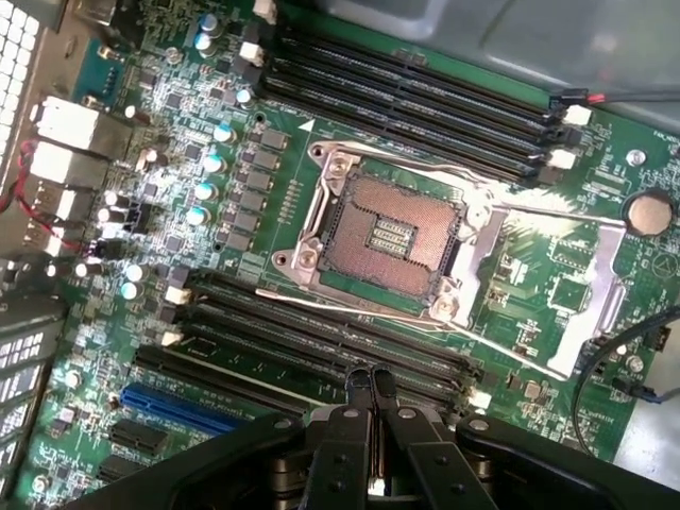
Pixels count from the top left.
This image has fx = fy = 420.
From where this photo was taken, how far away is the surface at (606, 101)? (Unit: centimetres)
The depth is 18.6 cm.
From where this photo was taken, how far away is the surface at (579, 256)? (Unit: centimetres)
The depth is 20.4 cm.
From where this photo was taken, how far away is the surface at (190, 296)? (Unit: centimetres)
The depth is 19.6 cm.
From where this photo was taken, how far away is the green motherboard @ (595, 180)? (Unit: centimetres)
The depth is 20.2 cm.
